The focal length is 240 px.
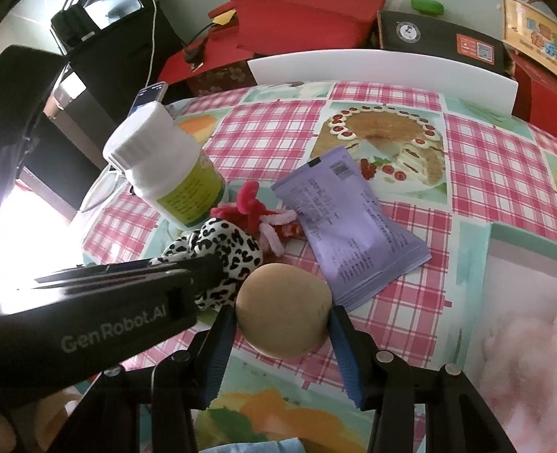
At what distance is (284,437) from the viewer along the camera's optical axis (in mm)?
91

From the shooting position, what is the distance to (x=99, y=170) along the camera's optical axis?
1.792ft

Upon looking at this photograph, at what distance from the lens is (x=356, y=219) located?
13.3 cm

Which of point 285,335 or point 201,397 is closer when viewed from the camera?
point 201,397

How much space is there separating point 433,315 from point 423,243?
42 millimetres

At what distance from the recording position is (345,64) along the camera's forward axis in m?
0.26

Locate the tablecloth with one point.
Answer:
(486,168)

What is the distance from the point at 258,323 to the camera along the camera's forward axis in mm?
104

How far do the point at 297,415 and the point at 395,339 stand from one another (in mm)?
67

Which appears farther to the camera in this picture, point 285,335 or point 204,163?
point 204,163

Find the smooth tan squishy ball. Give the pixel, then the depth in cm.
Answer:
[284, 311], 10.6 cm

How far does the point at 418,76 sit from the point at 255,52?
0.25 metres

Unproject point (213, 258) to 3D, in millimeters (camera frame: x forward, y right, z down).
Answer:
(134, -37, 18)

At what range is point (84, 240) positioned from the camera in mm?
248

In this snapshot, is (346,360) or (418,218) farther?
(418,218)

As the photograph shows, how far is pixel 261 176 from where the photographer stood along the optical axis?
20.2 centimetres

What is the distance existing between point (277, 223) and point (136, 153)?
0.319ft

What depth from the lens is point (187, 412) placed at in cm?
4.8

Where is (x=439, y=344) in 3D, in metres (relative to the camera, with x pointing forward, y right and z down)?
(0.094, 0.086, 0.061)
